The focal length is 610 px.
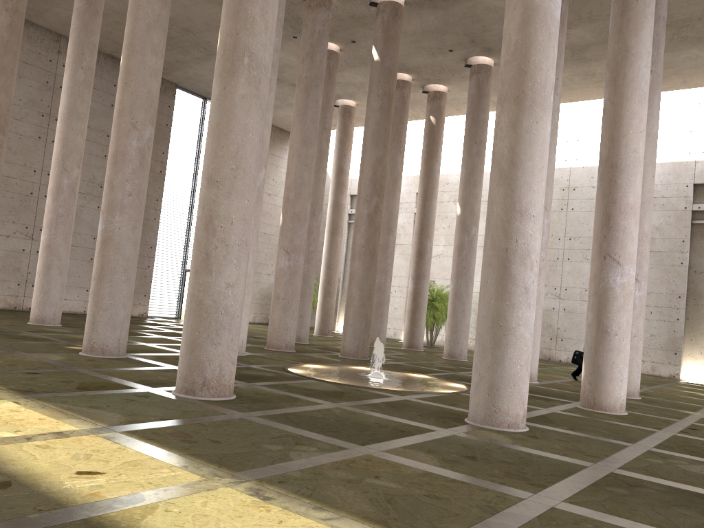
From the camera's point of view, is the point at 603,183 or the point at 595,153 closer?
the point at 603,183

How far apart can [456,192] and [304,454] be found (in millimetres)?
24336

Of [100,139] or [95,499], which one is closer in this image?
[95,499]

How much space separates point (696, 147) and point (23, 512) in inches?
992

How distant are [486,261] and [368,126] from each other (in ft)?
31.6

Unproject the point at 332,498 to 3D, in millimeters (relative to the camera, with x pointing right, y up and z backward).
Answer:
(-148, -1774, -4606)

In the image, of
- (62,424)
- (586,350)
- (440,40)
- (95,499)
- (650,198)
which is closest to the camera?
(95,499)

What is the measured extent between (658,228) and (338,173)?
13.1m

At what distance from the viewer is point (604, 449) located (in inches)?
301

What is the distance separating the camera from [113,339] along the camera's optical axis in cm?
1159

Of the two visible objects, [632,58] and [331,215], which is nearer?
[632,58]

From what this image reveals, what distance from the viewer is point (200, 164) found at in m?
28.7

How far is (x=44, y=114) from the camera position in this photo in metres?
22.8

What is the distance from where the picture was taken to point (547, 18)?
867 centimetres

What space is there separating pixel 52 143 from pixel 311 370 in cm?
1608

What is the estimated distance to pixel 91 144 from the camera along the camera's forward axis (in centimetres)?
2427

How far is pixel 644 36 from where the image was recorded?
38.0 feet

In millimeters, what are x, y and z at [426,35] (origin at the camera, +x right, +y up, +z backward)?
(2444, 7488, -19972)

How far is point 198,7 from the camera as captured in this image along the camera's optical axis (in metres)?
19.7

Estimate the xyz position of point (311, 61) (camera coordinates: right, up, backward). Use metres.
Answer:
(-1.15, 5.80, -17.48)

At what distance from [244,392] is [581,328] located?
1909 cm

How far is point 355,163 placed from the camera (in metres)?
32.8

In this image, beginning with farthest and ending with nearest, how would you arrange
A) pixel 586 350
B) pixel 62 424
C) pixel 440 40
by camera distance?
pixel 440 40 → pixel 586 350 → pixel 62 424
